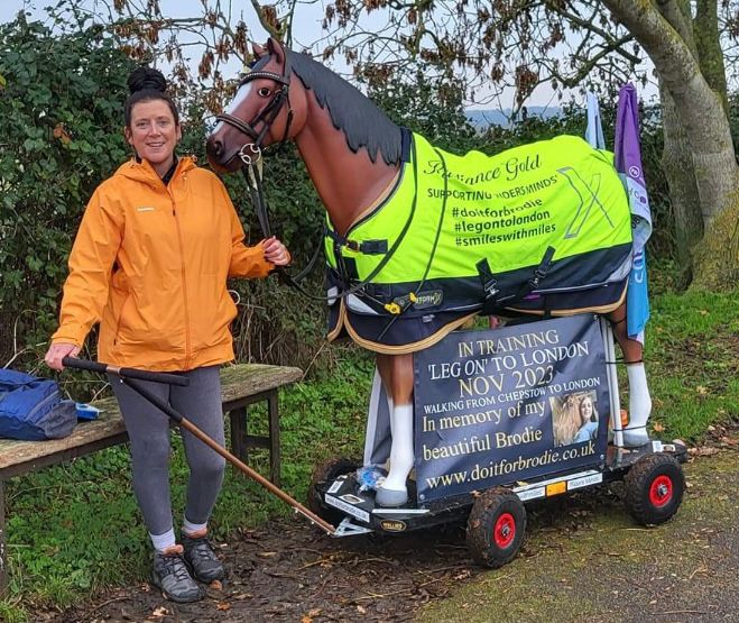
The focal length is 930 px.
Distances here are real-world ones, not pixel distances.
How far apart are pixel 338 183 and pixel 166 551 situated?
67.4 inches

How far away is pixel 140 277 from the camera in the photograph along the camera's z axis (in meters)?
3.62

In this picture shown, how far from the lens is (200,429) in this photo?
12.7ft

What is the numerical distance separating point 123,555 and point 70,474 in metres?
1.03

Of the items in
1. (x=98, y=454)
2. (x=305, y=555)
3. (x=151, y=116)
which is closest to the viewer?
(x=151, y=116)

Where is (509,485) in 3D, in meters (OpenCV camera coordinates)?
(0.64, 0.79, 4.25)

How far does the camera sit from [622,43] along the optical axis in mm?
9578

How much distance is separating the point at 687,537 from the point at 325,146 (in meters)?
2.42

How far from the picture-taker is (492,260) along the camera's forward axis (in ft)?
13.4

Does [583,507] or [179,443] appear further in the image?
[179,443]

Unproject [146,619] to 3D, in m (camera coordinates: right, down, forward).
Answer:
(-0.90, 1.24, 3.76)

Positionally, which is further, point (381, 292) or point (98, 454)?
point (98, 454)

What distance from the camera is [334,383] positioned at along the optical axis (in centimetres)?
670

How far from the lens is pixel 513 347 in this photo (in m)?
4.30

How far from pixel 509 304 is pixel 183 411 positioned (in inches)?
60.5

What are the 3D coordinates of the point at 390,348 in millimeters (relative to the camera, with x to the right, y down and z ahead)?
(91, 158, 3988)

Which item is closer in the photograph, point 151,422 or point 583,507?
point 151,422

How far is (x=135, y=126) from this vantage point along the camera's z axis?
12.1ft

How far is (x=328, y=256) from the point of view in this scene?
4.11 meters

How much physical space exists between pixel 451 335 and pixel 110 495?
2.08 meters

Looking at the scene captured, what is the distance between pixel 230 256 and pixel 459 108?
483cm

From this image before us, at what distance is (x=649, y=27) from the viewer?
7258 millimetres

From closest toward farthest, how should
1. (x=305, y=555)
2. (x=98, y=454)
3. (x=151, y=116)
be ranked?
(x=151, y=116) < (x=305, y=555) < (x=98, y=454)
